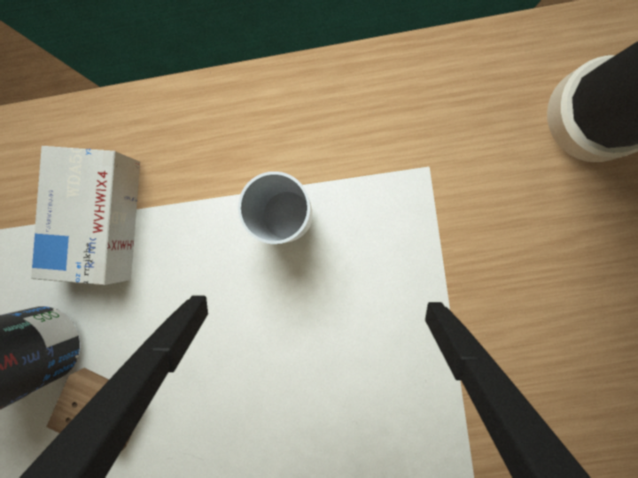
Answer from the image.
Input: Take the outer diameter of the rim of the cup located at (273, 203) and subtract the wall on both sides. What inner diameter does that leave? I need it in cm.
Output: 4.8 cm.
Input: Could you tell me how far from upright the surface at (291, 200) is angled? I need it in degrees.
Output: 90 degrees.
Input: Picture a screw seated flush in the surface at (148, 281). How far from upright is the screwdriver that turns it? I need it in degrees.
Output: 0 degrees.
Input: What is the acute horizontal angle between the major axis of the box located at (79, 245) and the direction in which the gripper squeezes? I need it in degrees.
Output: 87 degrees.
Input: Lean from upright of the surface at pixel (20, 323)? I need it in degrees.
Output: 0 degrees.
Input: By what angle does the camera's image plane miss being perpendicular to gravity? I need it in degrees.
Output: 2 degrees.
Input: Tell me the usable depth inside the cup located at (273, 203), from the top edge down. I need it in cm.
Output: 7.2 cm.
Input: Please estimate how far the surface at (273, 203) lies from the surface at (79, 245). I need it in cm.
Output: 16.8 cm.
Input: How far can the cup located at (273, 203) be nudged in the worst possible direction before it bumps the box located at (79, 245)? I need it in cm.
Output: 12.1 cm.
